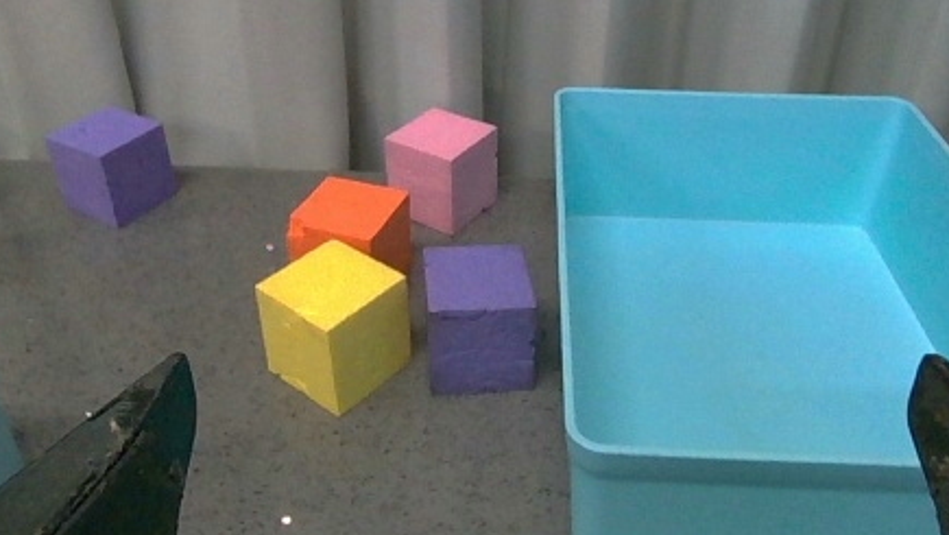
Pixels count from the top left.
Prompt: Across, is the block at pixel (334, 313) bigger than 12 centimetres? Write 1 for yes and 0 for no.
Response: 0

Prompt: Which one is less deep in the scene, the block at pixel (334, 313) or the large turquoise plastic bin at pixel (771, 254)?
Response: The block

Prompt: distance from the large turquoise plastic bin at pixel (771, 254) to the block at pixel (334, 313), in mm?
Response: Approx. 316 millimetres

